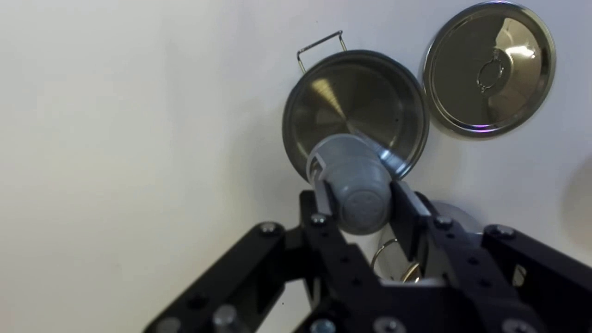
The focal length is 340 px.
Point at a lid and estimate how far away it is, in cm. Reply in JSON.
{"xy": [490, 69], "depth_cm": 25.4}
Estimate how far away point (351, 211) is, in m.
0.156
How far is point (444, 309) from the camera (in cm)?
8.8
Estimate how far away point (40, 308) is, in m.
0.306
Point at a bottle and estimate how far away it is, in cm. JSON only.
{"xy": [347, 162], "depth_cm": 17.0}
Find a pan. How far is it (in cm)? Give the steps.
Pixel: (370, 93)
Endpoints: (285, 105), (425, 104)
Apparent span = sqrt((425 - 285)**2 + (105 - 104)**2) = 140 px
True span ~ 9.6 cm
Depth = focal length * true span / apparent span = 340 * 9.6 / 140 = 23.3 cm
